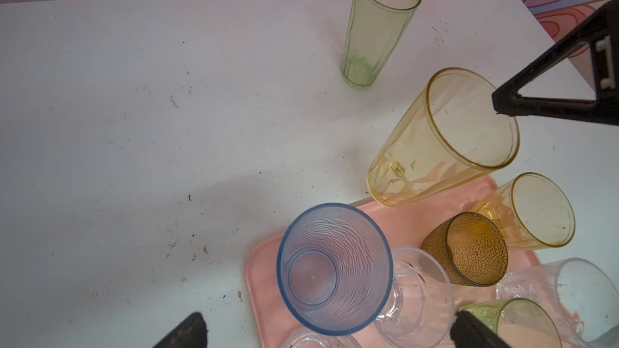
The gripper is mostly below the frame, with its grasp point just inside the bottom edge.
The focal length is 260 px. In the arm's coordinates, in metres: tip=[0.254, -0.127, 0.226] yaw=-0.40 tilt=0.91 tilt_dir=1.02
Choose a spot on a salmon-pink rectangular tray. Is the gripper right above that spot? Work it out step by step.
Salmon-pink rectangular tray: pixel (407, 223)
Spot straight below the gripper: (304, 322)
Error right in the picture: about 0.153 m
Error up in the picture: about 0.107 m
Picture right, in the arm's axes = (cos(yaw), sin(yaw)) = (cos(-0.40), sin(-0.40)) = (0.921, -0.389)
Picture up, in the arm's axes = (-sin(yaw), cos(yaw)) = (0.389, 0.921)
Move = error right * picture right + error up * picture up = 0.153 * (0.921, -0.389) + 0.107 * (0.389, 0.921) = (0.183, 0.039) m
New position = tip + move = (0.254, -0.127) + (0.183, 0.039) = (0.437, -0.088) m
Distance to move = sqrt(0.183^2 + 0.039^2) = 0.187 m
Lined up (within 0.02 m)? 0.187 >= 0.02, so no
